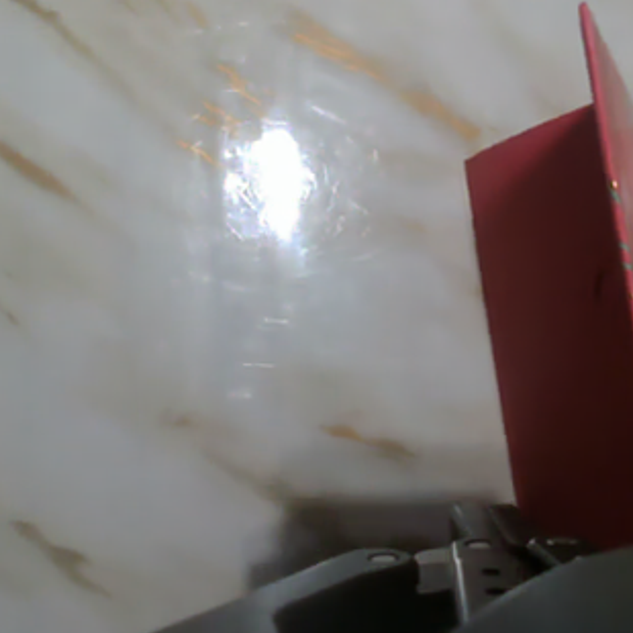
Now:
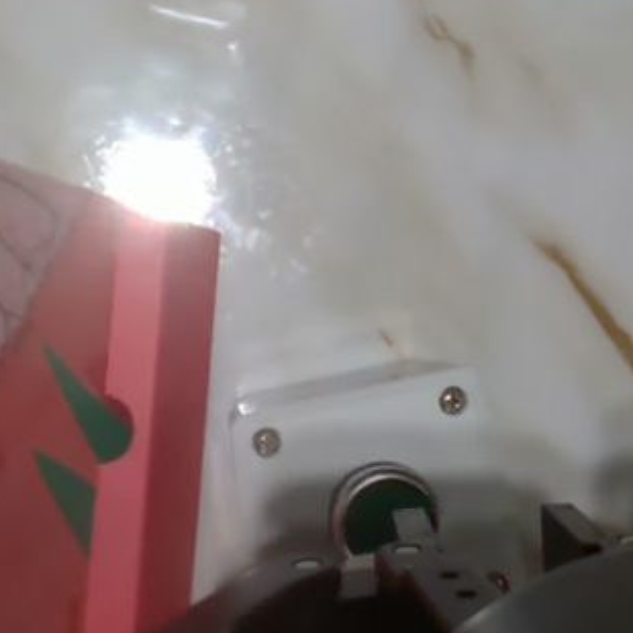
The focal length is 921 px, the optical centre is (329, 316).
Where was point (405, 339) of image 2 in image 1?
out of view
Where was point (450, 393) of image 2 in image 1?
out of view
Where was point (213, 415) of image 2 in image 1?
out of view
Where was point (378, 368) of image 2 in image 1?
out of view
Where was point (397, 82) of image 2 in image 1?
out of view
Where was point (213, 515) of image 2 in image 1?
out of view
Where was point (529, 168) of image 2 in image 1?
out of view
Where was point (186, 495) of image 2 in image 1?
out of view
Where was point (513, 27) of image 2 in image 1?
out of view
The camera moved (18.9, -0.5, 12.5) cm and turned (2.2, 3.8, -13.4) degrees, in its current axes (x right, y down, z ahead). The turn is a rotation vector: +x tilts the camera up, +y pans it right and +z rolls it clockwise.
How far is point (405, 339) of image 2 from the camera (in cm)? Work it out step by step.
Match in image 1: out of view, so can't triangulate
Depth ≈ 32.7 cm
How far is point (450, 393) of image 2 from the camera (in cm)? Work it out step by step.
Match in image 1: out of view, so can't triangulate
Depth ≈ 25.5 cm
